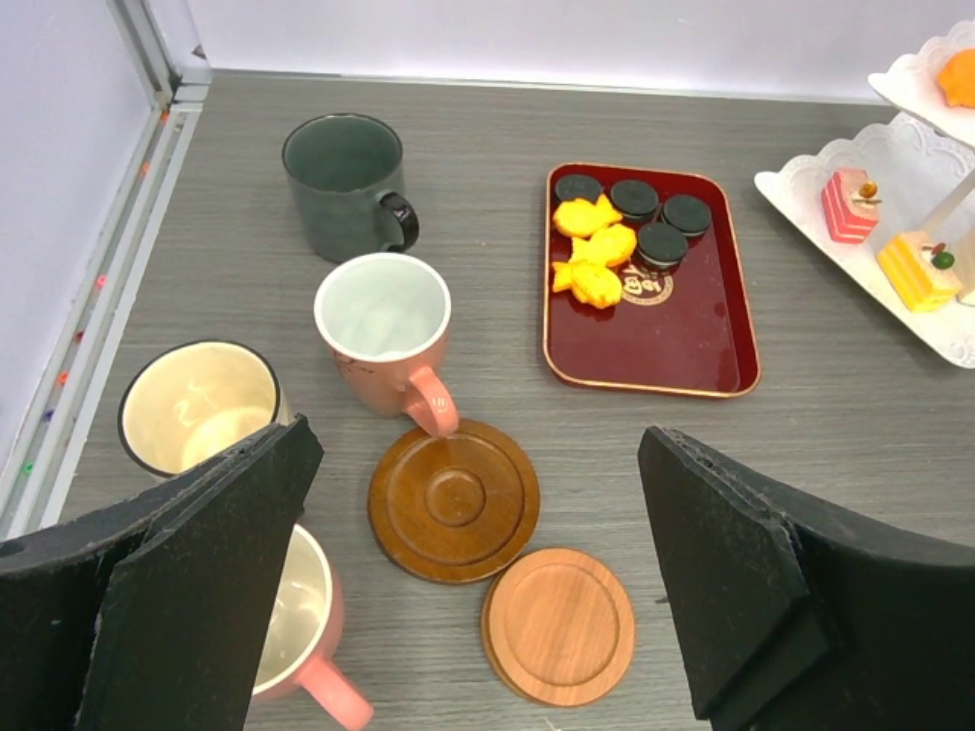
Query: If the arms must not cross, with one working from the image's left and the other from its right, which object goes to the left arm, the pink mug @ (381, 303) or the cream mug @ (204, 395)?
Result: The cream mug
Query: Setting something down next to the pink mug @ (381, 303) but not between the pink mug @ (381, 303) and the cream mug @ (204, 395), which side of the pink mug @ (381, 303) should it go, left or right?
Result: Right
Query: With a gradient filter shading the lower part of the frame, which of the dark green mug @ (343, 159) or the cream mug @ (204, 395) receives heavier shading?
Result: The cream mug
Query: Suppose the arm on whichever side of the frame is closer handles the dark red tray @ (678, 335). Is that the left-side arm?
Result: No
